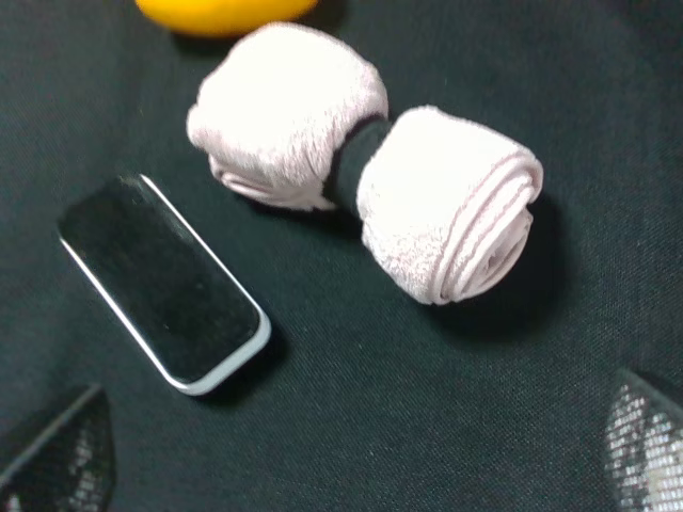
Operator: Hey, how wide's the towel seen at (446, 187)?
Robot: My estimate is 9.3 cm.
Operator: At what distance from the camera does the towel seen at (446, 187) appear?
Robot: About 28.9 cm from the camera.
